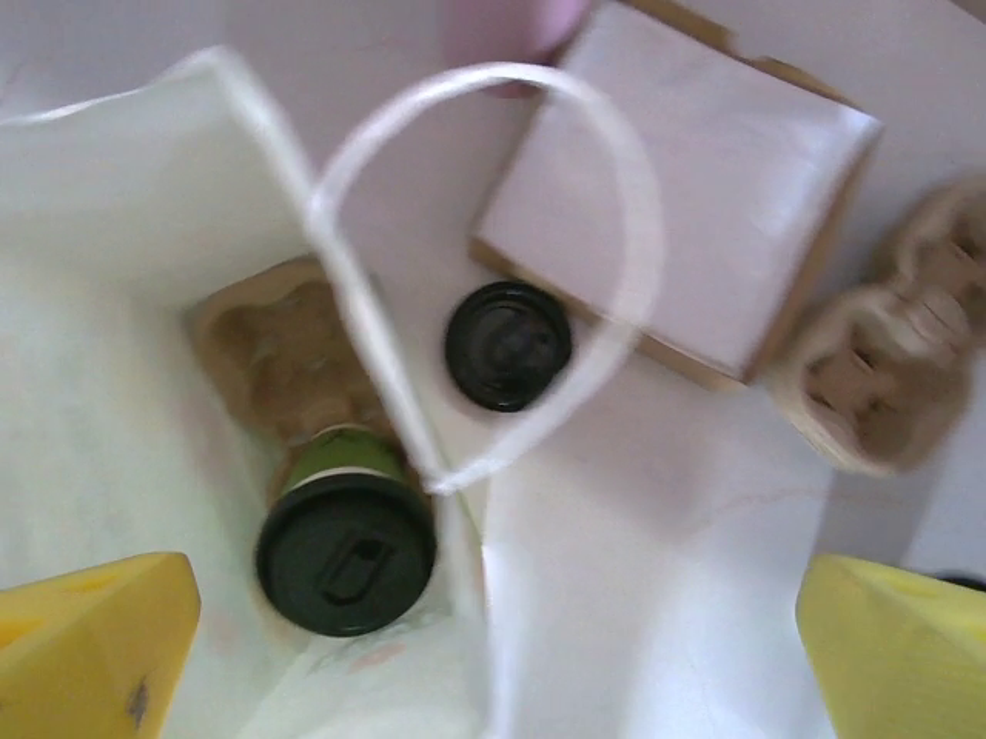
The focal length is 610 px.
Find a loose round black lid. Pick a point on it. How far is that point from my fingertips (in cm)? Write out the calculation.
Where the fingertips would meet: at (498, 586), depth ≈ 9.4 cm
Loose round black lid: at (509, 344), depth ≈ 43.0 cm
Ahead = object depth − fingertip depth = 43.0 − 9.4 = 33.6 cm
Right of the fingertips ≈ 1.2 cm
Down from the fingertips ≈ -5.2 cm
Distance = √(ahead² + right² + down²) = √(33.6² + 1.2² + (-5.2)²) = 34.0 cm
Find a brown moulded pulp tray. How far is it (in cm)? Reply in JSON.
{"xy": [278, 347], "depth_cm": 41.2}
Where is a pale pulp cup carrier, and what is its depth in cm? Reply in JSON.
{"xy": [886, 362], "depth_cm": 40.7}
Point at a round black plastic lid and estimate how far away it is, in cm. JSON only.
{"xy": [345, 555], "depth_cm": 27.8}
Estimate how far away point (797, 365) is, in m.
0.38
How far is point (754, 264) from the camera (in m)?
0.42
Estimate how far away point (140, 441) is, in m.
0.27
